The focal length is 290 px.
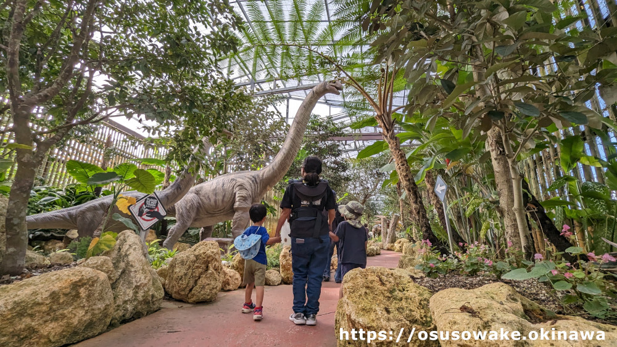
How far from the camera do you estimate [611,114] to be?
2.29 metres

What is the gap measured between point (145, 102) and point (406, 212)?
35.3 feet

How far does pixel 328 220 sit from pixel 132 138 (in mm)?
3657

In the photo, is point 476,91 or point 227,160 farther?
point 227,160

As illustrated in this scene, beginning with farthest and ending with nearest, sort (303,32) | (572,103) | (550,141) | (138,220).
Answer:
1. (303,32)
2. (138,220)
3. (550,141)
4. (572,103)

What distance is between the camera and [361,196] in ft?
42.2

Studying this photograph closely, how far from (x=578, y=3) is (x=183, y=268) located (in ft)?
13.7

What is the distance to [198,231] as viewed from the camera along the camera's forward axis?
742 centimetres

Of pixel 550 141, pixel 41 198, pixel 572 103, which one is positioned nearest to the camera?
pixel 572 103

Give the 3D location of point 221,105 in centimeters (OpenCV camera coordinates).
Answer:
(-79, -61, 265)

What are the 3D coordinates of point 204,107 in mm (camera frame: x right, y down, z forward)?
(-890, -565, 2508)

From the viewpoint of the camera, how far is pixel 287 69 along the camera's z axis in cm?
400

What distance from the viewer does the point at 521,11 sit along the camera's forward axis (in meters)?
1.10

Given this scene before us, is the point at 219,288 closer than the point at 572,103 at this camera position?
No

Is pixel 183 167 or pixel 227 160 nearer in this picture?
pixel 183 167

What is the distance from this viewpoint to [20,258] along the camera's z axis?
2.16m

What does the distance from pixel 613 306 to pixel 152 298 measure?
2.98 metres

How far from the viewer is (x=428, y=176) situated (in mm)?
3803

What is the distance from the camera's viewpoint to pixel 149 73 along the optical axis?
2217 millimetres

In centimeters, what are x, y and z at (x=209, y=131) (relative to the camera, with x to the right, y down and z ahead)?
(-90, -38, 267)

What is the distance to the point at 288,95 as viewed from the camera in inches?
529

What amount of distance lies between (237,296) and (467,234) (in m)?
3.14

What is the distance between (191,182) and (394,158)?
9.31ft
